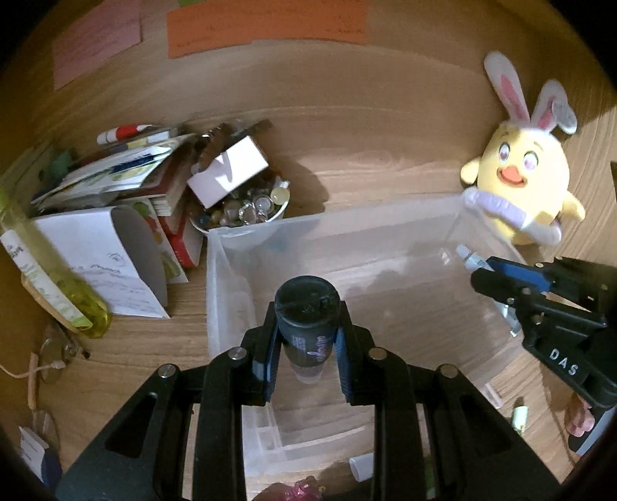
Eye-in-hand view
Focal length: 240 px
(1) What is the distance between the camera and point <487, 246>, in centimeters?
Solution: I'd estimate 19.2 cm.
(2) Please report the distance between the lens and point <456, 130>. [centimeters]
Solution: 26.4 cm or so.
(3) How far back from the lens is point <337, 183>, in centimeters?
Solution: It's about 30.6 cm away.
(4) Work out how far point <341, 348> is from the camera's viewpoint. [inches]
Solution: The depth is 3.4 in.
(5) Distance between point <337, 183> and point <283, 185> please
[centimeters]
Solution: Somewhere around 9.8 cm.
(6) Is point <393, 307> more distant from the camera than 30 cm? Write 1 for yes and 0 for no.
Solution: 0
